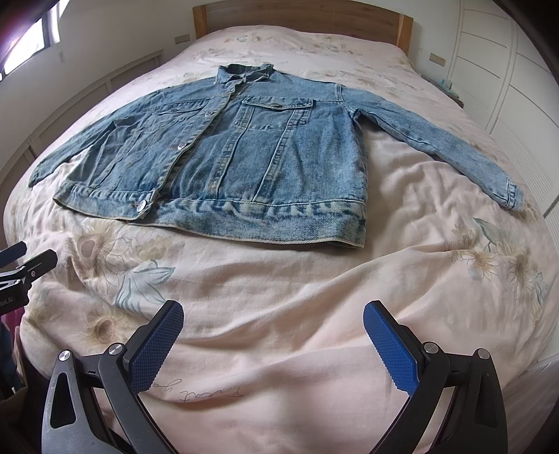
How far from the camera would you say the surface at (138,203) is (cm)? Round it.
21
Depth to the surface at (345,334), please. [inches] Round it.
6
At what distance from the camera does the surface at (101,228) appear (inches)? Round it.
8
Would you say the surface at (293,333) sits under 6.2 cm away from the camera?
no
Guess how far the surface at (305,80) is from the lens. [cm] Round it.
45
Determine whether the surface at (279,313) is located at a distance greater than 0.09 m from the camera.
yes
